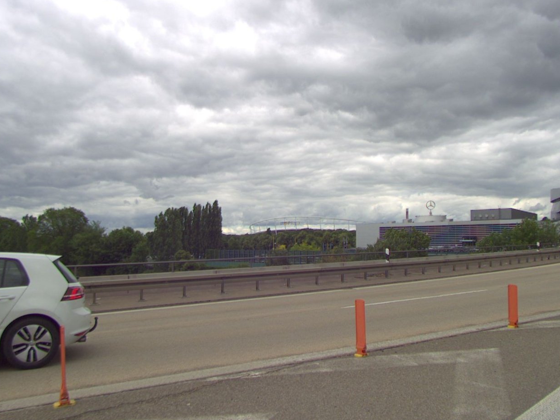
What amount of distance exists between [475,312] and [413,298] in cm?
281

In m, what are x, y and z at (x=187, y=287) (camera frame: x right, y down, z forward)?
(-3.08, 2.44, 14.64)

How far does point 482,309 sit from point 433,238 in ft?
236

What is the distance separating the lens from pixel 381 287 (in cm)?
1547

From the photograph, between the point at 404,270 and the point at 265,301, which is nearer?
the point at 265,301

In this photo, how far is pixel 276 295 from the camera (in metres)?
13.8

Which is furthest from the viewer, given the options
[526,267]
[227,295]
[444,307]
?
[526,267]

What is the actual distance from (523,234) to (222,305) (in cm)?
5983

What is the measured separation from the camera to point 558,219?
2399 inches

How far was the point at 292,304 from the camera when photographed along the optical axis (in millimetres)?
11477

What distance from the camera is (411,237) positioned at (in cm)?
7908

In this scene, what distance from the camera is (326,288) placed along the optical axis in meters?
15.6

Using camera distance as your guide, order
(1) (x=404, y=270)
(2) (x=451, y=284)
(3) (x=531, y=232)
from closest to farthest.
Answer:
(2) (x=451, y=284)
(1) (x=404, y=270)
(3) (x=531, y=232)

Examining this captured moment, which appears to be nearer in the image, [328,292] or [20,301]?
[20,301]

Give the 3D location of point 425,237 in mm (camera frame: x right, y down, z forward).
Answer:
(24678, 4582, 78407)

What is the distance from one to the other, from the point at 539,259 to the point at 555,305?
71.0ft

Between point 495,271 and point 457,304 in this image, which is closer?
point 457,304

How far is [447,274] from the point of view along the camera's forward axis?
2032 cm

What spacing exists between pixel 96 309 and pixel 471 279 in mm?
13660

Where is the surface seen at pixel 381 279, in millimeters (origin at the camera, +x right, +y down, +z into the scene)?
(3956, 2628, 17927)

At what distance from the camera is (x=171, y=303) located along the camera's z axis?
12.4m

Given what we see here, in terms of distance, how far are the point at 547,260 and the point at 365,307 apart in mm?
23270

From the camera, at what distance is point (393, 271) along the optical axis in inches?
818
